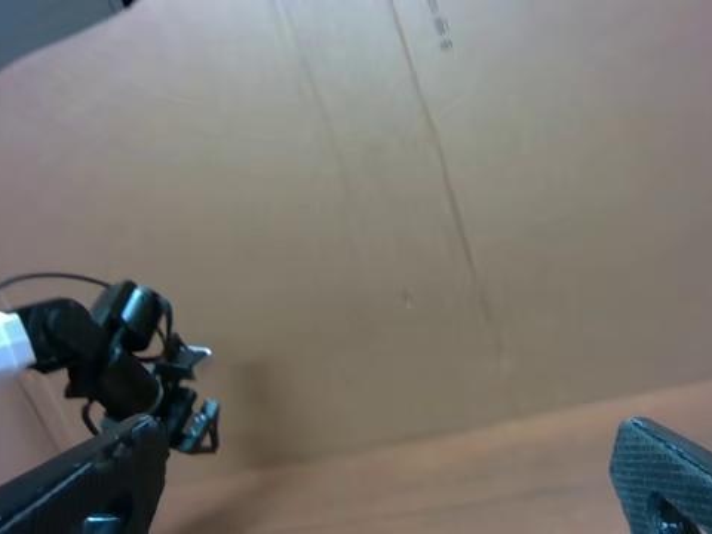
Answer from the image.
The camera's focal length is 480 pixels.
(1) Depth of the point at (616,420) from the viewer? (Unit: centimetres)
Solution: Approx. 53.8 centimetres
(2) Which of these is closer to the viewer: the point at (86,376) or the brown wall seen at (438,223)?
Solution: The point at (86,376)
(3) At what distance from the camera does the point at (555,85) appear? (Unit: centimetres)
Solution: Approx. 53.4 centimetres
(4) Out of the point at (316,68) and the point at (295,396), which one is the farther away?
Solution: The point at (295,396)
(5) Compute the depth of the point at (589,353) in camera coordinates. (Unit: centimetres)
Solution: Approx. 58.5 centimetres
